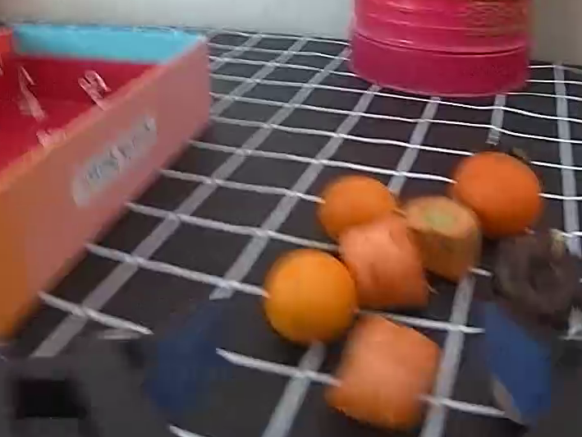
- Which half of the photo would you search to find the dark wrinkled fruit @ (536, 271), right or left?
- Right
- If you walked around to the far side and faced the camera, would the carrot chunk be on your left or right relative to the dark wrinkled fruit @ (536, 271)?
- Right
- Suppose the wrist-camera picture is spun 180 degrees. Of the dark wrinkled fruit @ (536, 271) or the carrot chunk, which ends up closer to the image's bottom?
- The dark wrinkled fruit
